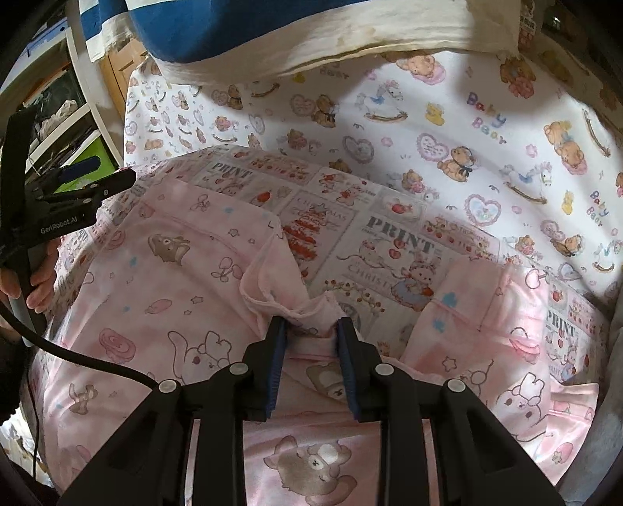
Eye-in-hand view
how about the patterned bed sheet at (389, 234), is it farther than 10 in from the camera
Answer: No.
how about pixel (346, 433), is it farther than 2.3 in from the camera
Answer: Yes.
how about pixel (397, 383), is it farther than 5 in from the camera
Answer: No.
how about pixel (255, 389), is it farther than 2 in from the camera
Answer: Yes.
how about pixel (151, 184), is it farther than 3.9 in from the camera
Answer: Yes.
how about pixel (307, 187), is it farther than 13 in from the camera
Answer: No.
